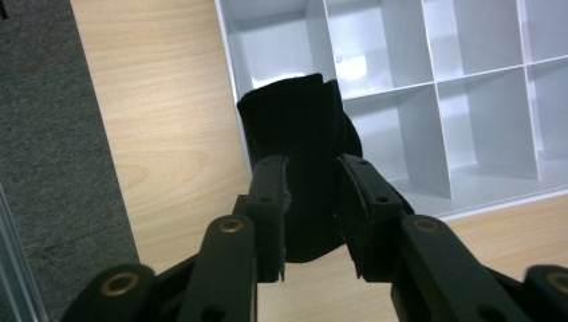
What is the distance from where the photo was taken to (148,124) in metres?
0.221

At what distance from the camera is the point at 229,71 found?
5.79 inches

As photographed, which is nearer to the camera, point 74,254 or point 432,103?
point 432,103

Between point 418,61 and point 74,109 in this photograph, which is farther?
point 74,109

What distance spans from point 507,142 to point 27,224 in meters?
1.154

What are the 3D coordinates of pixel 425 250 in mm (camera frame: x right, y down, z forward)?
(30, 19, 61)

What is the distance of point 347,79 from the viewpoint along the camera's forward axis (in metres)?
0.230

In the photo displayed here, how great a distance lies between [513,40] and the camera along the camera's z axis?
7.39 inches

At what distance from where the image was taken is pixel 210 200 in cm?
22.9

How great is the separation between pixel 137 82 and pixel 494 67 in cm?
26.1

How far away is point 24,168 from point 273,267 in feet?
3.544

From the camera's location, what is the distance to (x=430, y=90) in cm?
18.3

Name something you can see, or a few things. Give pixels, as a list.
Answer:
- rolled black cloth (302,154)

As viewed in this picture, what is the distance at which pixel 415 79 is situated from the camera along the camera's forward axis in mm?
198

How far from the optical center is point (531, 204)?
25.7 cm

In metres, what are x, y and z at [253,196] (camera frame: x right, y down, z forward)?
(-0.008, 0.010, 0.079)
